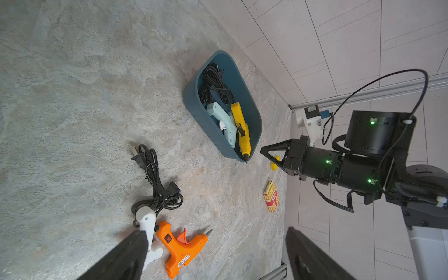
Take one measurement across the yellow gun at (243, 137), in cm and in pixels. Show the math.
Actual size ≈ 14.9 cm
Edges: (236, 102), (248, 157)
Size in pixels = √((248 − 236)² + (157 − 102)²) = 56 px
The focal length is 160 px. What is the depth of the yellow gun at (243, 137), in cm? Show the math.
Distance from the camera = focal length × actual size / size in pixels = 160 × 14.9 / 56 = 42.6 cm
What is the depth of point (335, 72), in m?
0.572
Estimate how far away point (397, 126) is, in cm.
21.9
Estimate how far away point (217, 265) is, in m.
0.418
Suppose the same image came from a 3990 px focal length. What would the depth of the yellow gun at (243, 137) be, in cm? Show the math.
Distance from the camera = focal length × actual size / size in pixels = 3990 × 14.9 / 56 = 1061.6 cm
